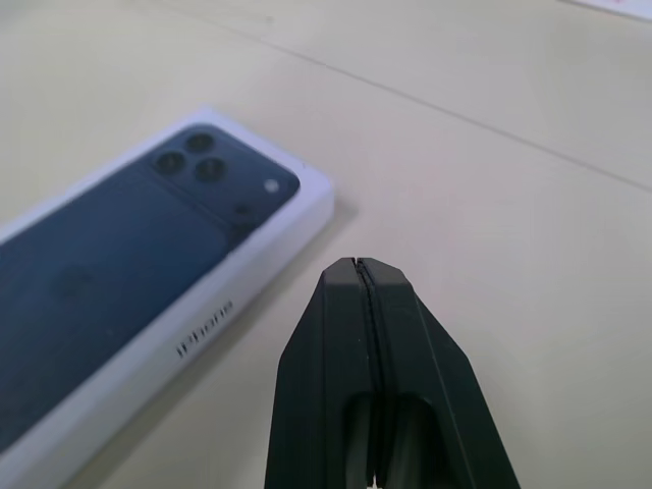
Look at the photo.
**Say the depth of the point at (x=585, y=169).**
The depth is 8.3 in.

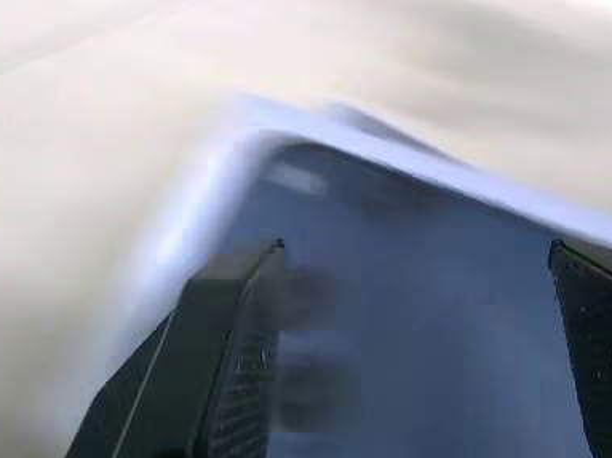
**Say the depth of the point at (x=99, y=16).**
The depth is 10.0 in.

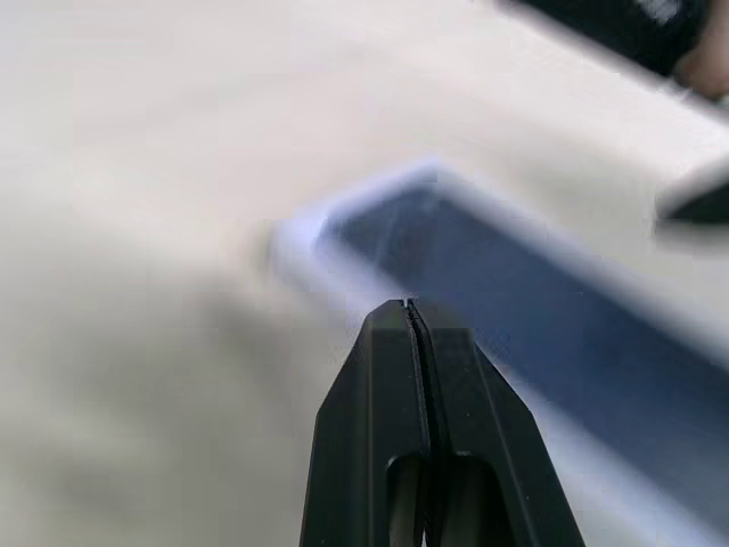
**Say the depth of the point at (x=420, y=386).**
The depth is 2.6 in.

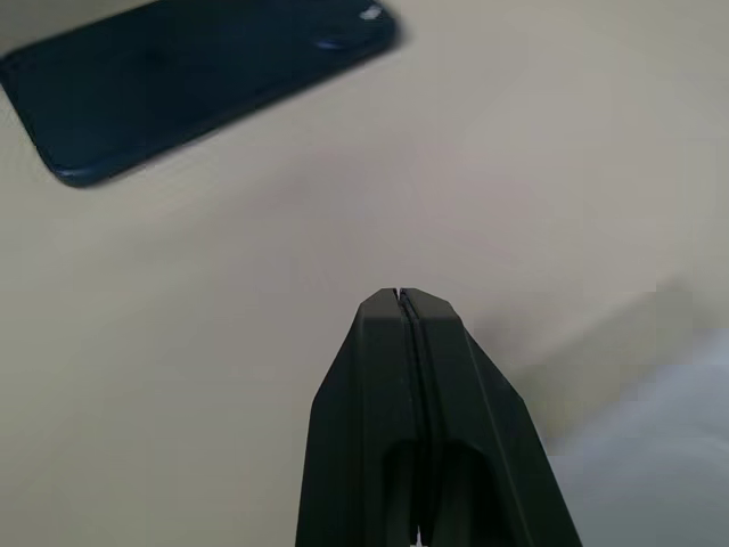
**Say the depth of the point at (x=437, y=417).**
The depth is 2.4 in.

